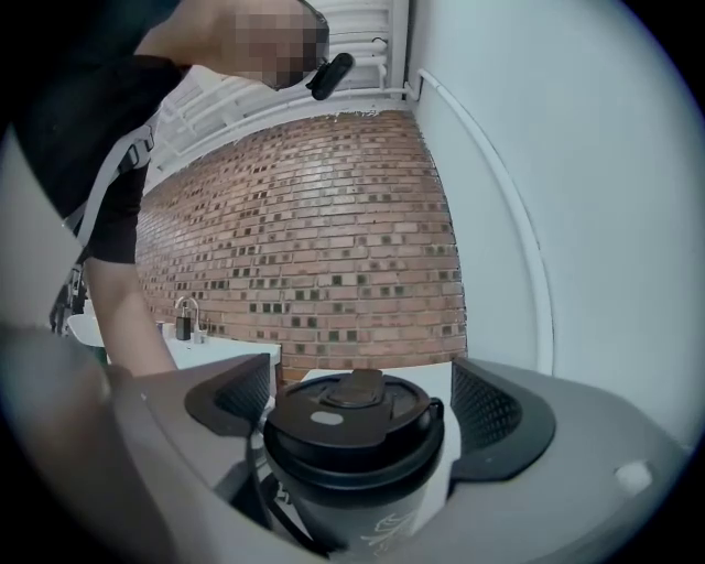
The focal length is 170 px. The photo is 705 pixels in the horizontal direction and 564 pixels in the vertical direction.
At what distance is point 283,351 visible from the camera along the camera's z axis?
692mm

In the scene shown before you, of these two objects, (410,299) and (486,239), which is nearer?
(486,239)

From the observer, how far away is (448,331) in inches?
25.93

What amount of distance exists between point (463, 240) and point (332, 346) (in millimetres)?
747

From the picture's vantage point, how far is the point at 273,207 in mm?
848

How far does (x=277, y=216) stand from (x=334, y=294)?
536mm

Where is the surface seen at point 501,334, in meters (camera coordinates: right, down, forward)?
(0.488, 0.192, 0.434)

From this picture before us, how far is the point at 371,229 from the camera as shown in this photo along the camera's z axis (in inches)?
30.43

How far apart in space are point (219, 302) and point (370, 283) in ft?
2.677

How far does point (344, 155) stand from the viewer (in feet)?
2.912

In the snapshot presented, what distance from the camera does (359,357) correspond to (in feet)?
2.190

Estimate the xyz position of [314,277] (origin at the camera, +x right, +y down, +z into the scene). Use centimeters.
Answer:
(-18.4, 0.2, 74.9)

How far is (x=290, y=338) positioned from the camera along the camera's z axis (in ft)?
2.305

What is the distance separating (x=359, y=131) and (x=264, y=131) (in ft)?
2.738

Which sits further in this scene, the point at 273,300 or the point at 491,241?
the point at 273,300

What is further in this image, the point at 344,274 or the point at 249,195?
the point at 249,195

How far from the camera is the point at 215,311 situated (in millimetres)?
758
